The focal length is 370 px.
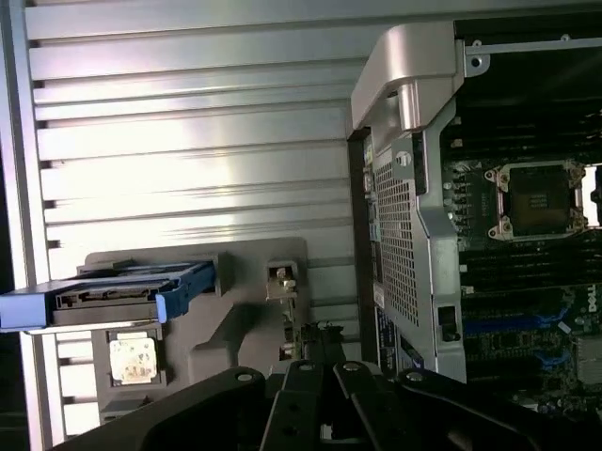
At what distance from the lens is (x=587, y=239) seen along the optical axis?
353 millimetres

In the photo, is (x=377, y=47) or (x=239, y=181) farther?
(x=239, y=181)

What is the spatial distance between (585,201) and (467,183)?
0.111 metres

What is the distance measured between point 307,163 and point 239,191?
7.2 cm

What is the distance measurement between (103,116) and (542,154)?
1.406 ft

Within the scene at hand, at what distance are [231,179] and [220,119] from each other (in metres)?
0.060

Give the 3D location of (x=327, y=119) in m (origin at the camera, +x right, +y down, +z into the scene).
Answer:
(0.027, -0.109, 0.364)

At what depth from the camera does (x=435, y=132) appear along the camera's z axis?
21.7cm

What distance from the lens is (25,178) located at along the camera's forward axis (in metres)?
0.369

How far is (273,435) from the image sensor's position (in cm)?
7.2

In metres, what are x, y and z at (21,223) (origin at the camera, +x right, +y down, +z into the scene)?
(-0.279, -0.007, 0.366)

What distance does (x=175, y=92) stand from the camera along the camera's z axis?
0.363m

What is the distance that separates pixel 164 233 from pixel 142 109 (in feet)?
0.409

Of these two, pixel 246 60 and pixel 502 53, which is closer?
pixel 502 53

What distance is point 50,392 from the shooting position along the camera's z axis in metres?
0.370

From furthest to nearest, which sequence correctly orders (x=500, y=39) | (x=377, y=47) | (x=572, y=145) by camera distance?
1. (x=572, y=145)
2. (x=377, y=47)
3. (x=500, y=39)

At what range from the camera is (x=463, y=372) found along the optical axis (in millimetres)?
204

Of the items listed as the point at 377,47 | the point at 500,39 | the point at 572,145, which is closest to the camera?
the point at 500,39

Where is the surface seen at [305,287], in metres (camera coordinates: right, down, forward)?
(0.005, 0.057, 0.368)

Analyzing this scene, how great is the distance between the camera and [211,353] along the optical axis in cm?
22.6

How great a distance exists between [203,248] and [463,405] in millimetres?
307

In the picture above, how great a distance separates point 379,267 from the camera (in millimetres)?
326
